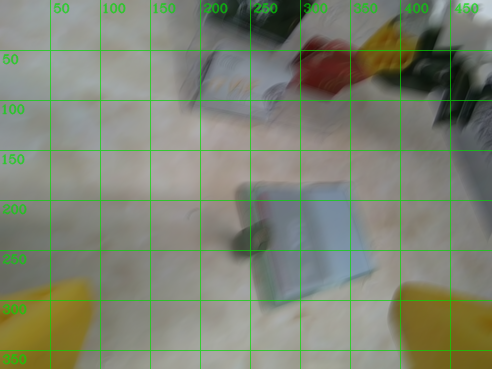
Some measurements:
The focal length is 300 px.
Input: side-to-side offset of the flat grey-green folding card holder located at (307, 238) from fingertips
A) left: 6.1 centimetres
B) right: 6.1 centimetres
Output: B)
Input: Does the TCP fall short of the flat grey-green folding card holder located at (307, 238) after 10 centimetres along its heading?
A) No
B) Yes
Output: B)
